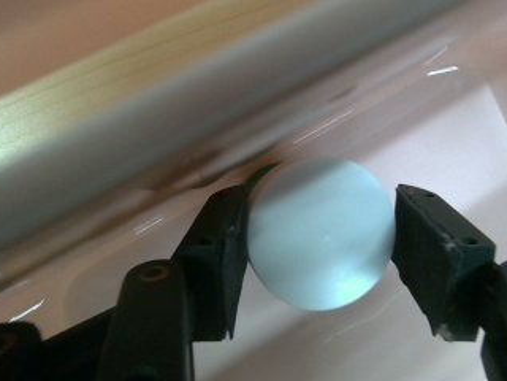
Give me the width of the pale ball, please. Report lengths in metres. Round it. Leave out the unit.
0.03

